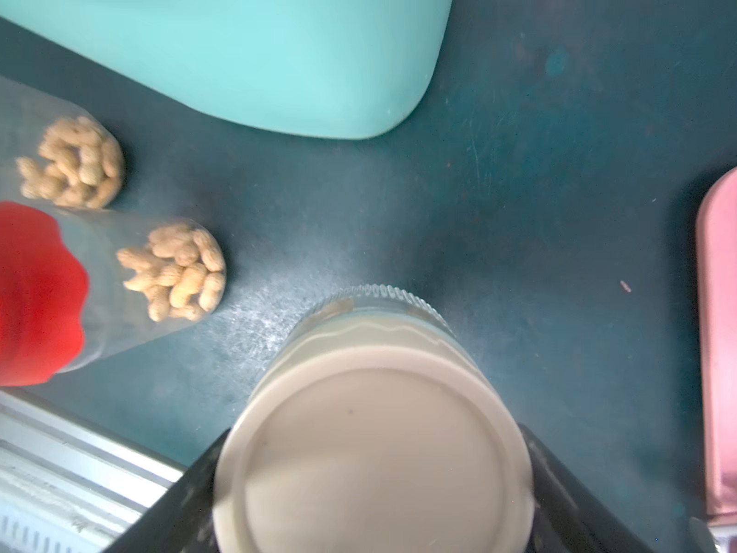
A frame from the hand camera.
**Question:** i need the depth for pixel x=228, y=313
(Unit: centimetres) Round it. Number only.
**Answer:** 24

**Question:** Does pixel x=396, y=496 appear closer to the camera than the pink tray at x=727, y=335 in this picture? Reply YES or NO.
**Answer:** YES.

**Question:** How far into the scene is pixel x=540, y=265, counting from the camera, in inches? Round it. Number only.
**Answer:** 8

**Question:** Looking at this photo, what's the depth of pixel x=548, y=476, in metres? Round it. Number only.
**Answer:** 0.08

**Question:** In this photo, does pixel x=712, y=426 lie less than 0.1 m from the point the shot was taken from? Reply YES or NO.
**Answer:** NO.

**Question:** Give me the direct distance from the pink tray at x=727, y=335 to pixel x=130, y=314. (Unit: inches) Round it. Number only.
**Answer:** 13

